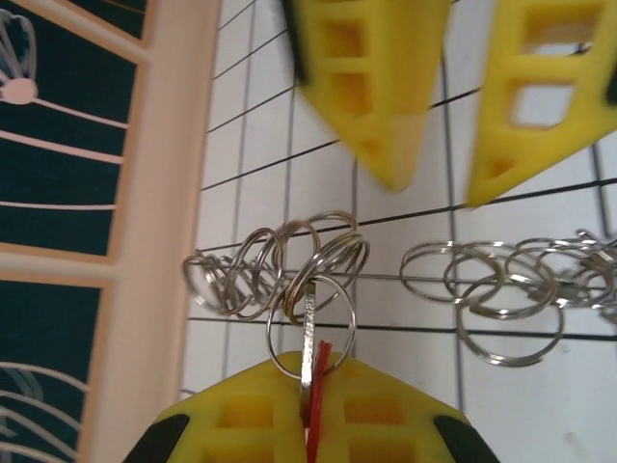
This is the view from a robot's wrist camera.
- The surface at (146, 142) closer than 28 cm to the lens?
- No
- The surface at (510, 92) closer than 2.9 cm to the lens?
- No
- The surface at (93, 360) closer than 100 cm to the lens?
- Yes
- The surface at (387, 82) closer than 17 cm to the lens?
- Yes
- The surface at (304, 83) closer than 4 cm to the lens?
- No
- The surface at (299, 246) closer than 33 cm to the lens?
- No
